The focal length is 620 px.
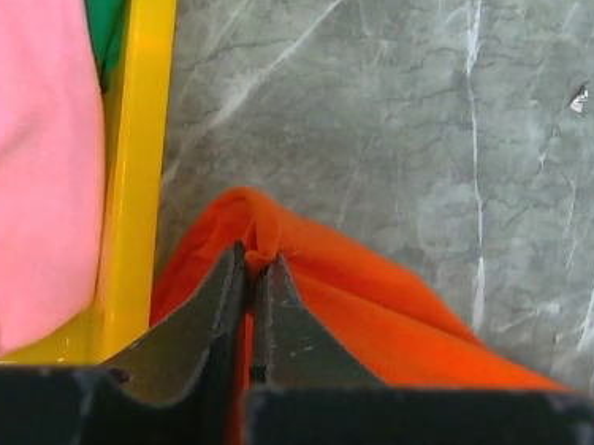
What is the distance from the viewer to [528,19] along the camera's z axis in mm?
267

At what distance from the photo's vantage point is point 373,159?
251 mm

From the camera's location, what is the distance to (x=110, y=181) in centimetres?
17.8

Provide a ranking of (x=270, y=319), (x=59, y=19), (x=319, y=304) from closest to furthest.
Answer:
1. (x=270, y=319)
2. (x=59, y=19)
3. (x=319, y=304)

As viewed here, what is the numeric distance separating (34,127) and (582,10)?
23.7 centimetres

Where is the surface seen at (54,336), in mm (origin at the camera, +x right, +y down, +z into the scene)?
(-81, 38, 205)

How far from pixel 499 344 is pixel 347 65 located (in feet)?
0.455

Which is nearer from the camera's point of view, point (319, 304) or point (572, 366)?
point (319, 304)

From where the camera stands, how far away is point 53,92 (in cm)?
17.3

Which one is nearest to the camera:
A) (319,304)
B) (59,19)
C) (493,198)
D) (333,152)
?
(59,19)

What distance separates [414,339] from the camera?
9.02 inches

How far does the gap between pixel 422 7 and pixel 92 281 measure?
16.8 cm

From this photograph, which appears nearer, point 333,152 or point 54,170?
point 54,170

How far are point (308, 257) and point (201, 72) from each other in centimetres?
7.9

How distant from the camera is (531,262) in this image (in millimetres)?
279

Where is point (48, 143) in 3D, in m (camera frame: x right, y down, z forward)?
(-0.072, -0.023, 0.177)

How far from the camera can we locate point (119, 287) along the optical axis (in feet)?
0.552

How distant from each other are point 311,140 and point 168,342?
162 millimetres

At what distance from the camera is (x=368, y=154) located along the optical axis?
25.0 cm

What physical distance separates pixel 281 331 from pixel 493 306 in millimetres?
201

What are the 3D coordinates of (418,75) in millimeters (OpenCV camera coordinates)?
(50, -61, 254)

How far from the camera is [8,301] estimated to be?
186 millimetres
